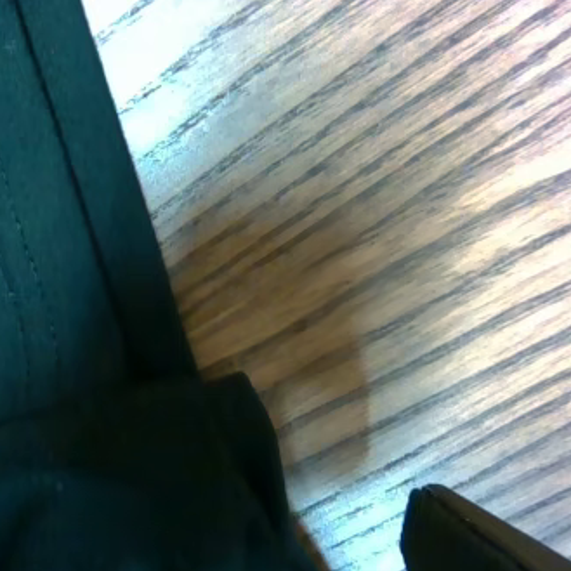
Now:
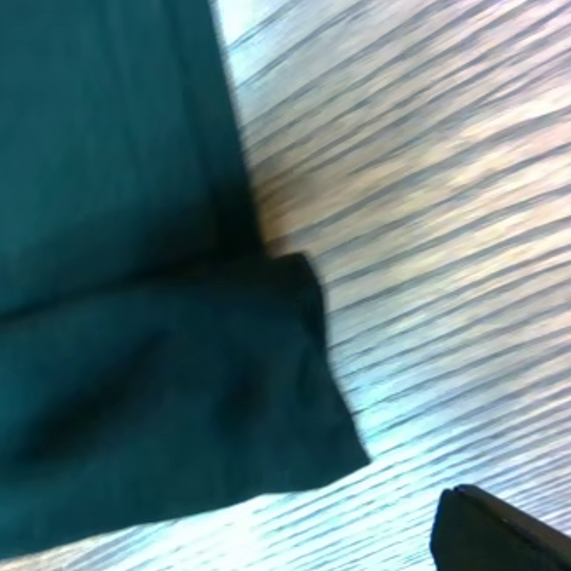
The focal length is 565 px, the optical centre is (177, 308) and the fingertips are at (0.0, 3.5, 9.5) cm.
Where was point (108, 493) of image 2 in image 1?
out of view
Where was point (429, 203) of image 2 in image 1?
[423, 301]
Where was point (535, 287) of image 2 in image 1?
out of view
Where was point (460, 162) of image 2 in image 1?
[460, 241]
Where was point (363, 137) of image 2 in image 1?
[321, 217]
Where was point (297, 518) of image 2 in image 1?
out of view
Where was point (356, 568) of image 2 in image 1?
out of view
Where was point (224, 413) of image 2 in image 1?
out of view
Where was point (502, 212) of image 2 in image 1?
[526, 306]
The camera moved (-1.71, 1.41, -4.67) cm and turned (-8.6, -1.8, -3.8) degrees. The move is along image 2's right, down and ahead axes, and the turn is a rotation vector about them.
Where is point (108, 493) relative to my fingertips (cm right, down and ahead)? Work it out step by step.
Same point in image 1: out of view, so can't triangulate
Depth ≈ 18.7 cm
Right of the camera = (x - centre x) · depth / focal length = (108 - 177) · 18.7 / 565 = -2.3 cm
Down from the camera = (y - centre y) · depth / focal length = (493 - 308) · 18.7 / 565 = 6.1 cm
From the fingertips = (right, down, depth) - fingertips = (-2.3, 6.1, 18.7) - (0.0, 3.5, 9.5) = (-2.3, 2.6, 9.2) cm
Between the fingers? no
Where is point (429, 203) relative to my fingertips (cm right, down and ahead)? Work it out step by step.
Same point in image 1: (423, 301)
Lens distortion: small
Corrected for the turn = (423, 301) rotated by (8.6, 1.8, 3.8) degrees = (450, 232)
Shift in y = 232 - 203 = 29 px
Pixels from centre = 232 - 308 = -76 px
Depth = (focal length · move down - pixels from centre · move ahead) / shift = (565 · 1.41 - (-76) · (-4.67)) / 29 = (796.65 - 354.92) / 29 = 441.73 / 29 = 15.2 cm
Right of the camera = (x - centre x) · depth / focal length = (429 - 177) · 15.2 / 565 = 6.8 cm
Down from the camera = (y - centre y) · depth / focal length = (203 - 308) · 15.2 / 565 = -2.8 cm
From the fingertips = (right, down, depth) - fingertips = (6.8, -2.8, 15.2) - (0.0, 3.5, 9.5) = (6.8, -6.3, 5.7) cm
Between the fingers? no
